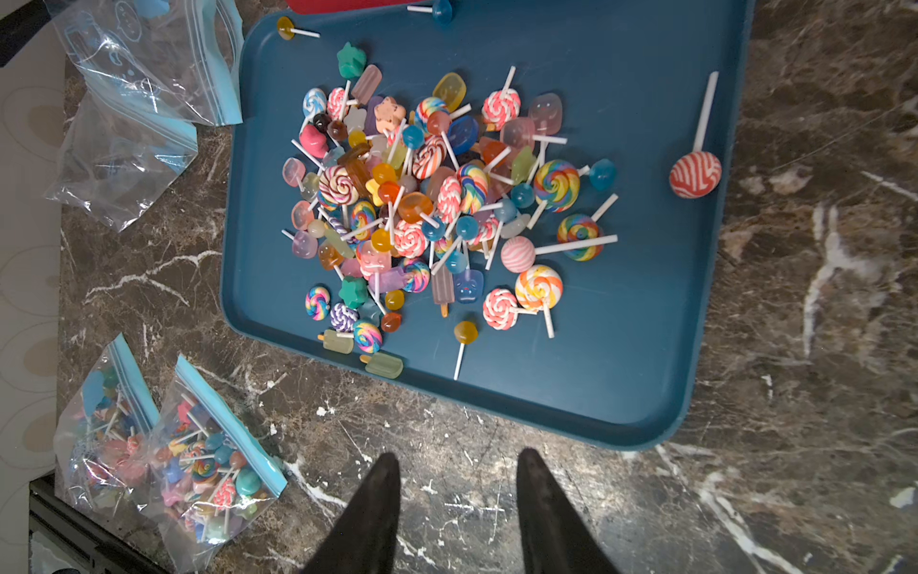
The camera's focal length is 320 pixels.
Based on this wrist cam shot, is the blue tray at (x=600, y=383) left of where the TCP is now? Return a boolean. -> False
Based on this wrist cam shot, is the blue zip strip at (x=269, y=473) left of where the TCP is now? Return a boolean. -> True
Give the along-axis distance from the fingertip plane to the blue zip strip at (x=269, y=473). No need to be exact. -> That'd be 12 cm.
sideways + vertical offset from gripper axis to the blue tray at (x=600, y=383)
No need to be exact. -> Move the gripper 8 cm to the right and 5 cm down.
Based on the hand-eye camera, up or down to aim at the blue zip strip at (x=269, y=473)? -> Nudge it down.
